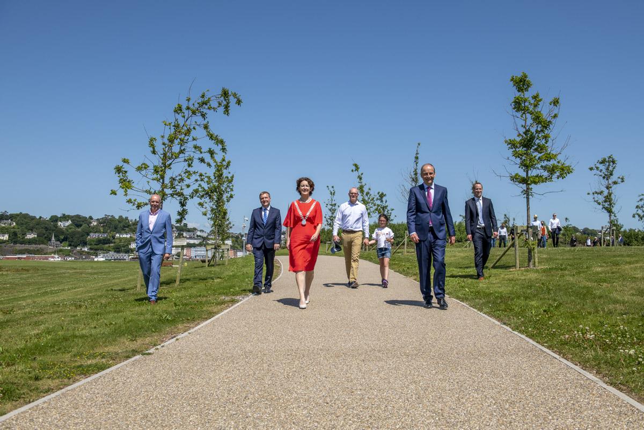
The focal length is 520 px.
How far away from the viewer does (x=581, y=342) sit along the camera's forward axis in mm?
6098

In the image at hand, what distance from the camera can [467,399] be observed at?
412cm

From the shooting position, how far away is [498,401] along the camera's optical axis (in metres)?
4.08

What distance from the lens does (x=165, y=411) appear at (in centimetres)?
389

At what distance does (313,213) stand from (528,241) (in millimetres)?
8029

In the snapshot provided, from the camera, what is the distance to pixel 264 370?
16.5 feet

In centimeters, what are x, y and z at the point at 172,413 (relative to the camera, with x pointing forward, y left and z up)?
(386, 111, -146)

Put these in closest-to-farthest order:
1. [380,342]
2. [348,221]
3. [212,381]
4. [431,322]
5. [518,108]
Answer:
[212,381] < [380,342] < [431,322] < [348,221] < [518,108]

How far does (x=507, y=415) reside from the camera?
3.79 metres

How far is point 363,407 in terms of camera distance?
3943 millimetres

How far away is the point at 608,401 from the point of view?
13.3 ft

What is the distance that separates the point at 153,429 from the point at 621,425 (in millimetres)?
3187

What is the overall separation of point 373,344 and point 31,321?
6143mm

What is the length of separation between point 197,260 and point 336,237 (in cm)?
3063

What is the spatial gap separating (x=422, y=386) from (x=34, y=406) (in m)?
3.11

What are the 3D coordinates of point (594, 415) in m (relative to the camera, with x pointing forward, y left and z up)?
(3.76, -1.96, -1.44)

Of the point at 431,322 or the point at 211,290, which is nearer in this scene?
the point at 431,322

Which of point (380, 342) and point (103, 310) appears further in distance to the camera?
point (103, 310)

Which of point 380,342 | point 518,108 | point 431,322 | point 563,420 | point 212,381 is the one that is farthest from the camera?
point 518,108

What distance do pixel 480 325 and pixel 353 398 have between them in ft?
12.2

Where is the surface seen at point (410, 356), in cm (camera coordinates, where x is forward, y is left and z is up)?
(554, -94, -150)

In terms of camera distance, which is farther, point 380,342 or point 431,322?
point 431,322

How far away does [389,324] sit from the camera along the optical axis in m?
7.41
